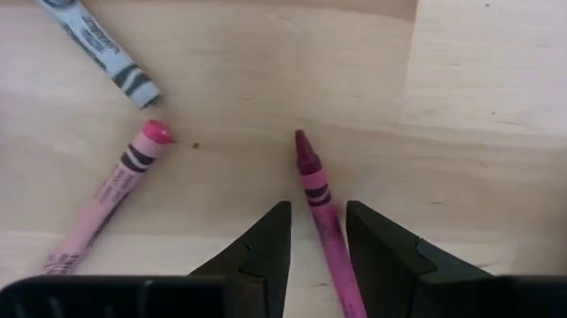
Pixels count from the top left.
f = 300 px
Question: As seen from the camera, a string stretched from the grey crayon at (98, 45) to the gripper would run in which direction, right or left?
Answer: Right.

Question: Which side of the frame, left or right, would you cut away to lose the grey crayon at (98, 45) while keeping the maroon crayon at (309, 172)?
Answer: Left.

Question: To keep a tool well away from the pink crayon at (106, 200), on which side of the maroon crayon at (309, 172) should it wait, left or right in the image?
Answer: Right.

Question: Gripper's trailing side when heading for the pink crayon at (106, 200), camera view: left or right?
Answer: Right.

